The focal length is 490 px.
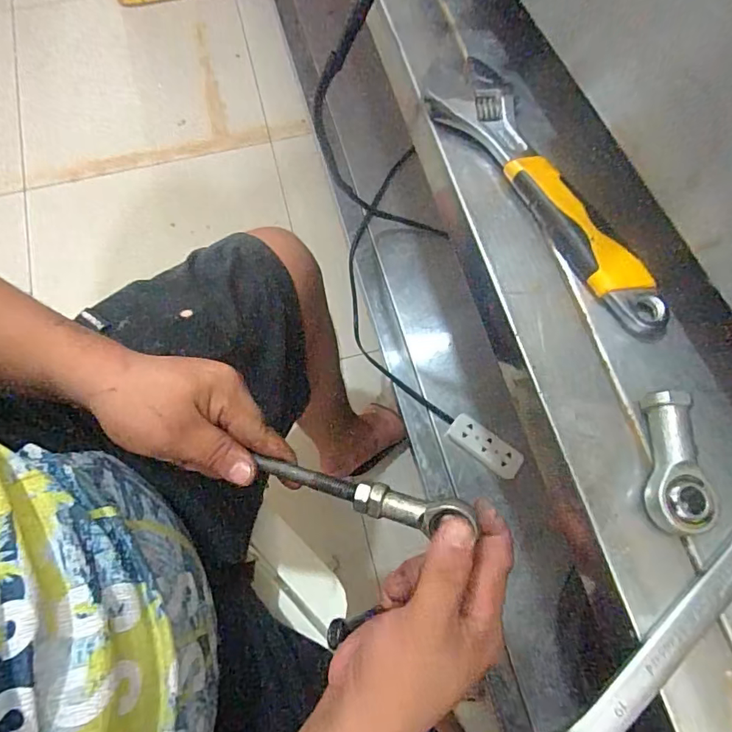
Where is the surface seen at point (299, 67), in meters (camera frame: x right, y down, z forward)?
(-0.136, -0.616, 1.016)

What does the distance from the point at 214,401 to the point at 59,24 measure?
1739mm

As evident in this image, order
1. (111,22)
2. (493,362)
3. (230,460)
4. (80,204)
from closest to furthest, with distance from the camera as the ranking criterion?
(230,460) → (493,362) → (80,204) → (111,22)

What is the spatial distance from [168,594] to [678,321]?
13.80 inches

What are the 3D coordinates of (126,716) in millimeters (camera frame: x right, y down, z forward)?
(-131, 191, 268)

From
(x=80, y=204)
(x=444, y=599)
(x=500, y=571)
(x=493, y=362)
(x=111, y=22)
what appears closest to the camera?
(x=444, y=599)

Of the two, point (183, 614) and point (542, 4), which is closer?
point (542, 4)

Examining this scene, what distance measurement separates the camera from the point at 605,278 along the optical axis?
0.25 meters

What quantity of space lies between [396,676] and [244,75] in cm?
150.2

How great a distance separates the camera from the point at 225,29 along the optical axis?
1.34m

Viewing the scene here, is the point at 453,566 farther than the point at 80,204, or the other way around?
the point at 80,204

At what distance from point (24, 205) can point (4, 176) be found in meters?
0.34

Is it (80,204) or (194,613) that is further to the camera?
(80,204)

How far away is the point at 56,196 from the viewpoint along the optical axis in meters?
1.19

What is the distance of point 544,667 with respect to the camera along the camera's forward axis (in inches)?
25.40

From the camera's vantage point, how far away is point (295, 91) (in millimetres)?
1288

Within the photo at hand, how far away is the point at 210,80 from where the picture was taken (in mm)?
1385

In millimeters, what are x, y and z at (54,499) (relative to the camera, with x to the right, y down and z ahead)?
(-185, 80, 293)

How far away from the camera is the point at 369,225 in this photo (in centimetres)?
82.9

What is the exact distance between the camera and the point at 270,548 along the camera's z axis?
55.7 centimetres

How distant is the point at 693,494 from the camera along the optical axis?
22.0 cm

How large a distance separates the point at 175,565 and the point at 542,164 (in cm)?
35.3

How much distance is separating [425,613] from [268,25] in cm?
150.8
